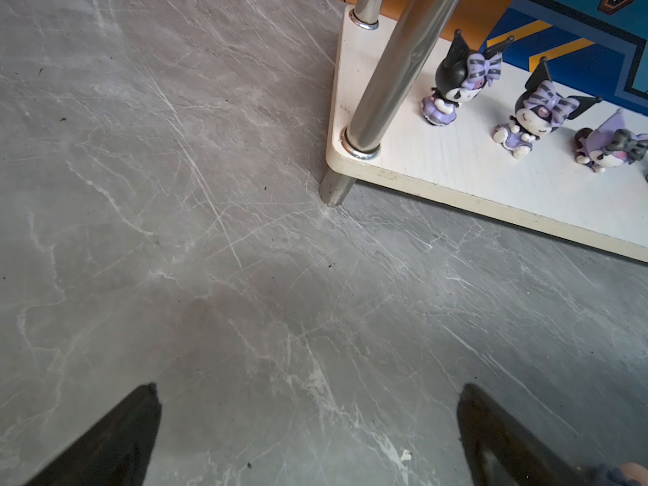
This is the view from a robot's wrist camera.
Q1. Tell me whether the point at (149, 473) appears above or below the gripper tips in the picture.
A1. The point at (149, 473) appears below the gripper tips in the picture.

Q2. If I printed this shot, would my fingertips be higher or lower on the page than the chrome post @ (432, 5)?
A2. In the shot, the fingertips appear lower than the chrome post @ (432, 5).

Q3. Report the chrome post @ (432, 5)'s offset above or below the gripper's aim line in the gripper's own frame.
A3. The gripper should go 10.8 centimetres up.

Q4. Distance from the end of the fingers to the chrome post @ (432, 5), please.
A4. 16.2 centimetres, roughly.

